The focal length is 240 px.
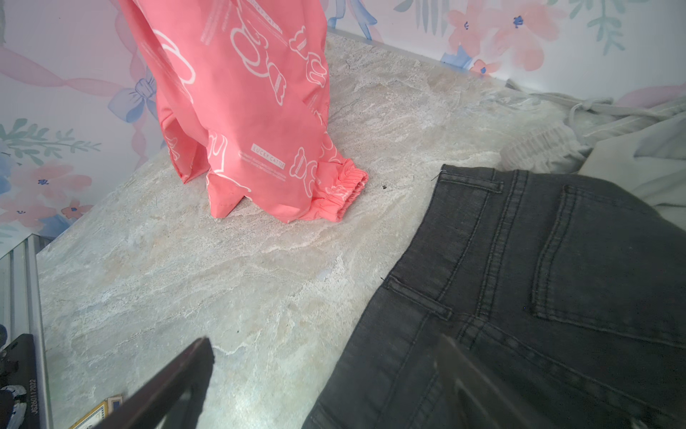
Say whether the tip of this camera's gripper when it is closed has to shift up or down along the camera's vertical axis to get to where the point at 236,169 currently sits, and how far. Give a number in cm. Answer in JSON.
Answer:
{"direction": "up", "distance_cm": 8.6}

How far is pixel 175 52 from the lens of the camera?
0.166 meters

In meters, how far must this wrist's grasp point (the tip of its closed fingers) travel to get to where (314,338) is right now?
0.179

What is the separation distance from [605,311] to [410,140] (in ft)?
0.813

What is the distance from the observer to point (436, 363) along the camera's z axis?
0.204 meters

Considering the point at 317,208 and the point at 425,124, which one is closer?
the point at 317,208

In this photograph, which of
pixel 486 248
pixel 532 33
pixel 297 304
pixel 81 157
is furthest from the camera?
pixel 81 157

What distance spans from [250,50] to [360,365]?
0.268 metres

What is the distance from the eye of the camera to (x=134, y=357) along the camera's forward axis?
299 millimetres

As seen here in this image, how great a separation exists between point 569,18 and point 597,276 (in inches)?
11.01

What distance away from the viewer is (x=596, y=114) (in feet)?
0.925

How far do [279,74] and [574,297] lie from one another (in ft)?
0.988

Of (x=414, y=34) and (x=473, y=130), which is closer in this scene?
(x=473, y=130)

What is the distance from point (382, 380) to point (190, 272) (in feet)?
0.899

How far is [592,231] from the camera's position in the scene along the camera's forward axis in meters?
0.206

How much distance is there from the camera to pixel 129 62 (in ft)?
1.420

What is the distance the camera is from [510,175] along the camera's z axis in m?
0.250

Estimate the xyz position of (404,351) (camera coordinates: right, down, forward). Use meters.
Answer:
(0.072, 0.116, 0.216)

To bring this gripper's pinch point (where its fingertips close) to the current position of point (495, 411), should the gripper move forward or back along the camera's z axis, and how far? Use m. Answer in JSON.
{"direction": "back", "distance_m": 0.031}

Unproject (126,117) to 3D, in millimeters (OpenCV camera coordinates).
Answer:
(-389, -178, 472)

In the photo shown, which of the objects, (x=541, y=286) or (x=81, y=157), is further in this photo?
(x=81, y=157)

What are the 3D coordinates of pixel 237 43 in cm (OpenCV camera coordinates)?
(-6.4, -11.8, 17.7)

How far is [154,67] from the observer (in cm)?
20.4

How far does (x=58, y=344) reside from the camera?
33.7 cm

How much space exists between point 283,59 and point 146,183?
384 mm

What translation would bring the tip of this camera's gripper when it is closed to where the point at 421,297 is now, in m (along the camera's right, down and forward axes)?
(0.091, 0.023, 0.131)

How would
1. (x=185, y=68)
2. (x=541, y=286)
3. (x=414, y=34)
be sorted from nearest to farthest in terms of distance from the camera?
(x=185, y=68) < (x=541, y=286) < (x=414, y=34)
